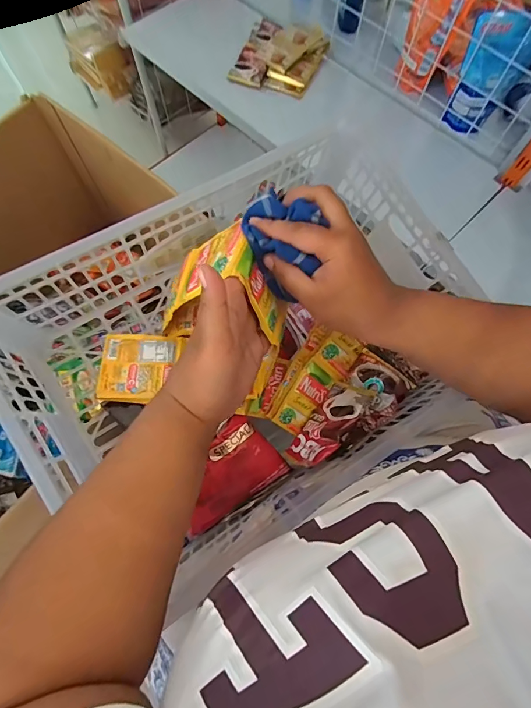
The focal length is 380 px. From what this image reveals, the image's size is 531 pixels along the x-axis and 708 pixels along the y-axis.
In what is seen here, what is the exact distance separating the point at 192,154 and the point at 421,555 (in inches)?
62.44

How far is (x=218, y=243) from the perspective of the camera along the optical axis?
13.57 inches

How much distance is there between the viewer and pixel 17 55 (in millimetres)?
2055

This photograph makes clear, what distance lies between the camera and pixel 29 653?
0.198 m

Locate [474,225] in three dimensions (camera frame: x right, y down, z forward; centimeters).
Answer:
(50.7, -31.3, 92.4)

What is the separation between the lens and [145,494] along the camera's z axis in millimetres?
248

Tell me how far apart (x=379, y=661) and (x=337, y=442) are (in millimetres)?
235

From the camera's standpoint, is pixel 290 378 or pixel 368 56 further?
pixel 368 56

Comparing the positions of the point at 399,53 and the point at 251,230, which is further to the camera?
the point at 399,53

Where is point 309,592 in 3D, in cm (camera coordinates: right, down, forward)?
(2.0, 11.0, 17.5)

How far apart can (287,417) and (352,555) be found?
0.810 ft

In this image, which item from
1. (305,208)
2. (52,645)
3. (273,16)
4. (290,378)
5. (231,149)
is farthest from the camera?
(231,149)

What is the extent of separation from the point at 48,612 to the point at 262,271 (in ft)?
0.902

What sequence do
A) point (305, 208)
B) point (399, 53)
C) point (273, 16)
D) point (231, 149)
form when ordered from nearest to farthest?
point (305, 208), point (399, 53), point (273, 16), point (231, 149)

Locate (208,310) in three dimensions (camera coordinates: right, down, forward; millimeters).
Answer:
(-37, -29, 250)

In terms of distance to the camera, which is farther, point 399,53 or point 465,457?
point 399,53

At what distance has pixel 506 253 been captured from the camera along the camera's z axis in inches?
35.97

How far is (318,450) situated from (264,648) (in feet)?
0.733

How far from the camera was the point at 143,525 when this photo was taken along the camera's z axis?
0.240 m

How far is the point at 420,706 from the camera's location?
0.416ft

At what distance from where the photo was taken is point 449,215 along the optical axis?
3.121 feet

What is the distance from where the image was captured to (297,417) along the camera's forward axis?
43.0 cm

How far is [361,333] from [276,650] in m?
0.226
